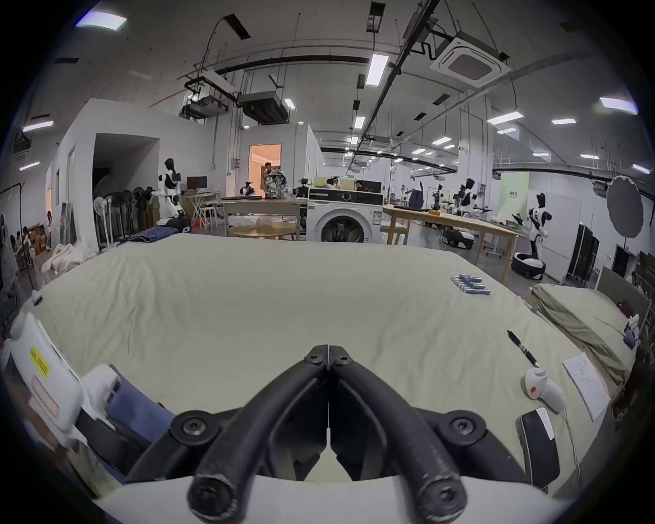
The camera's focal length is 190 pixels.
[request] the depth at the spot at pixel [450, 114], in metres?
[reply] 4.668
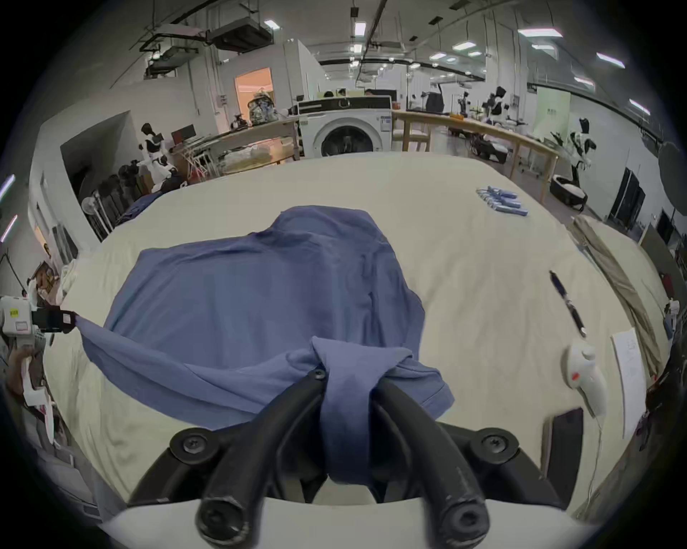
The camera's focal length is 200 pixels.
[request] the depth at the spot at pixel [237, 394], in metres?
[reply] 0.138
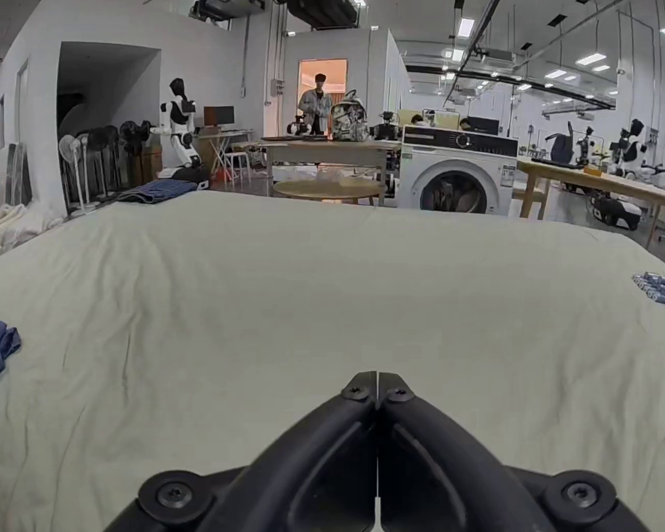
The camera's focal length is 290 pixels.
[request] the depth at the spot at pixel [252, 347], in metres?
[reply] 0.360
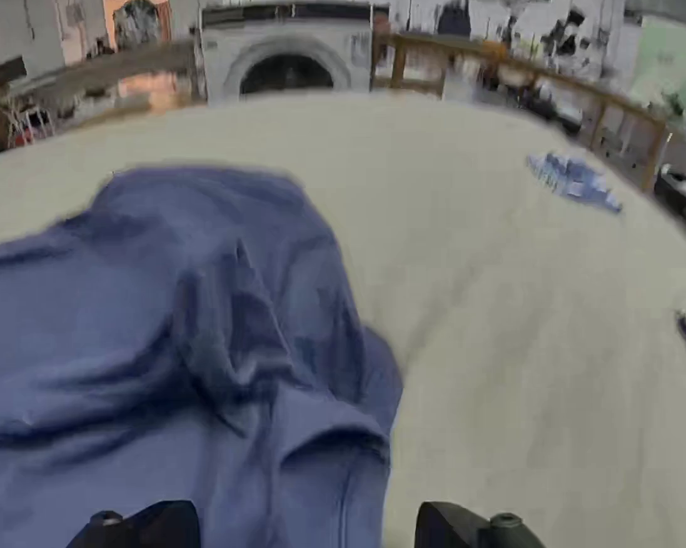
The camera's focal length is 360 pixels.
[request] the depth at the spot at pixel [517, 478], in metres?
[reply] 0.142
